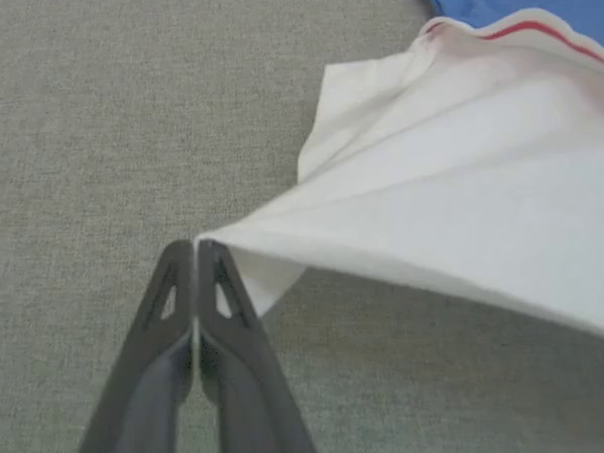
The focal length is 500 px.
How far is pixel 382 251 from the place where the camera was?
0.124 metres

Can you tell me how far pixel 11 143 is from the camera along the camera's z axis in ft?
0.604

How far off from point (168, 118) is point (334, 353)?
113mm

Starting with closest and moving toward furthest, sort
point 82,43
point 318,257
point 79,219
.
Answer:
point 318,257, point 79,219, point 82,43

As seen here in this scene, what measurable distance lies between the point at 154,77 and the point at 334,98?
0.262 ft

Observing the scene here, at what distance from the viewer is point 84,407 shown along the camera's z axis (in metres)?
0.138

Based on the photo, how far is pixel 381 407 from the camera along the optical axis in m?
0.153

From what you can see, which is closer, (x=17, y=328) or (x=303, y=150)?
(x=17, y=328)

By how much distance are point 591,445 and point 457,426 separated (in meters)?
0.036

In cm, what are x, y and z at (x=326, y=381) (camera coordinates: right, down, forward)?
(0.7, 4.6, 15.4)

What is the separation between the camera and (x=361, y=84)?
20.0 cm

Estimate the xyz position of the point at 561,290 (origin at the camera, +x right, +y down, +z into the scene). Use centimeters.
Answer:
(6.0, 1.5, 13.4)

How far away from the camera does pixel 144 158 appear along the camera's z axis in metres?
0.187

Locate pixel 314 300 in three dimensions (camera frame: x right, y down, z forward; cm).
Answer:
(0.3, 2.4, 16.6)

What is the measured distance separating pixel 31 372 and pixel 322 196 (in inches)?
4.09

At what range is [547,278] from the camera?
134 millimetres

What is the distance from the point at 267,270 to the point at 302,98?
106 mm

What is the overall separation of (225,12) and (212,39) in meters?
0.023

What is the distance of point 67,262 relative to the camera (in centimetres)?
15.9

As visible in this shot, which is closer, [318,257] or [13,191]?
[318,257]

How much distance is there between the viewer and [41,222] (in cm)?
16.6

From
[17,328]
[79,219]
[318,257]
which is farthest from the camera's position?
[79,219]

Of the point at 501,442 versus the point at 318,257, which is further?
the point at 501,442
